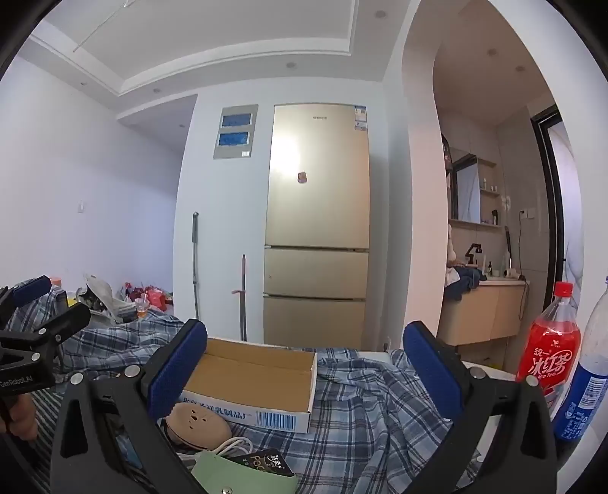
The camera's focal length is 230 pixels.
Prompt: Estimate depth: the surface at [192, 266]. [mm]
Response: 1728 millimeters

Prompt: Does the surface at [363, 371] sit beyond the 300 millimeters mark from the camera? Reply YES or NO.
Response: YES

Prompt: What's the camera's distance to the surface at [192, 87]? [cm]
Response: 166.9 centimeters

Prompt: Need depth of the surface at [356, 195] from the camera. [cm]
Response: 112.5 centimeters

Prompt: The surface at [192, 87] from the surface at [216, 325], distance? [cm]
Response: 223.9 centimeters

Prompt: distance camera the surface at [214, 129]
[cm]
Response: 169.1 centimeters

